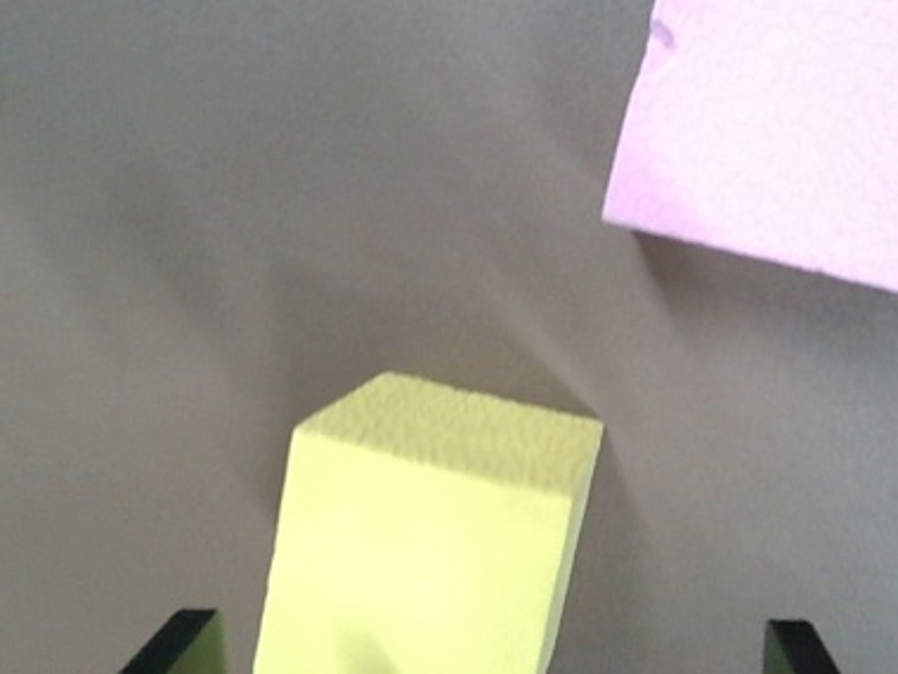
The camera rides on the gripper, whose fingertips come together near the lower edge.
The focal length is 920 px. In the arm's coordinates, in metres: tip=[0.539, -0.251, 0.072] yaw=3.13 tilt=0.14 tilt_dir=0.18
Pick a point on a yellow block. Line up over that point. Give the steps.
Yellow block: at (433, 497)
Going straight down, the gripper lands at: (513, 622)
Gap right in the picture ≈ -0.015 m
Gap up in the picture ≈ 0.025 m
Picture right, in the arm's axes = (cos(yaw), sin(yaw)) = (cos(3.13), sin(3.13)) = (-1.000, 0.012)
Picture up, in the arm's axes = (-sin(yaw), cos(yaw)) = (-0.012, -1.000)
Move = gap right × picture right + gap up × picture up = -0.015 × (-1.000, 0.012) + 0.025 × (-0.012, -1.000) = (0.015, -0.025) m
Target = tip + move = (0.539, -0.251) + (0.015, -0.025) = (0.554, -0.276) m
Distance to move = √(0.015² + (-0.025)²) = 0.029 m
Lined up to begin with (within 0.02 m)? 0.029 ≥ 0.02, so no
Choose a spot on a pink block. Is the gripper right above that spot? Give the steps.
Pink block: at (821, 48)
Going straight down, the gripper lands at: (513, 622)
Gap right in the picture ≈ 0.058 m
Gap up in the picture ≈ 0.108 m
Picture right, in the arm's axes = (cos(yaw), sin(yaw)) = (cos(3.13), sin(3.13)) = (-1.000, 0.012)
Picture up, in the arm's axes = (-sin(yaw), cos(yaw)) = (-0.012, -1.000)
Move = gap right × picture right + gap up × picture up = 0.058 × (-1.000, 0.012) + 0.108 × (-0.012, -1.000) = (-0.059, -0.107) m
Target = tip + move = (0.539, -0.251) + (-0.059, -0.107) = (0.480, -0.358) m
Distance to move = √((-0.059)² + (-0.107)²) = 0.122 m
Lined up (within 0.02 m)? 0.122 ≥ 0.02, so no
